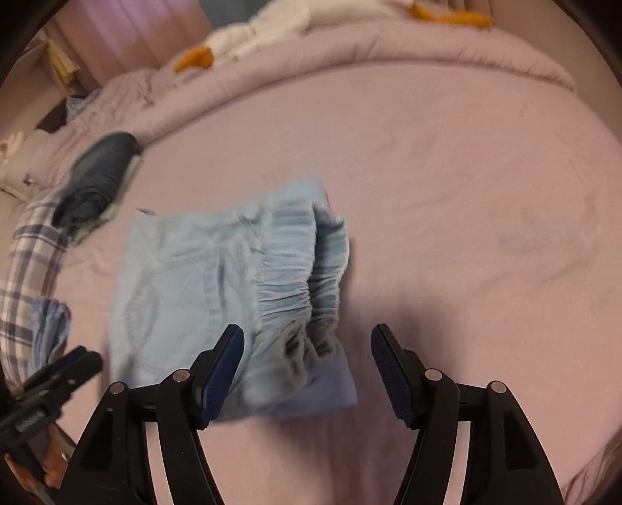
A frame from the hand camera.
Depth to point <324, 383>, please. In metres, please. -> 0.125 m.
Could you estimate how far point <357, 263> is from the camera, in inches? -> 6.5 in, roughly.
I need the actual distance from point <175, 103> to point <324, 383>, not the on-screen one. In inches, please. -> 23.2 in or so.
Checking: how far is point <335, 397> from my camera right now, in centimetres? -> Roughly 12.2 cm.
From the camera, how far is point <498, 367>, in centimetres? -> 10.5 cm.
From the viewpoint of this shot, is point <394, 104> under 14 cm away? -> No
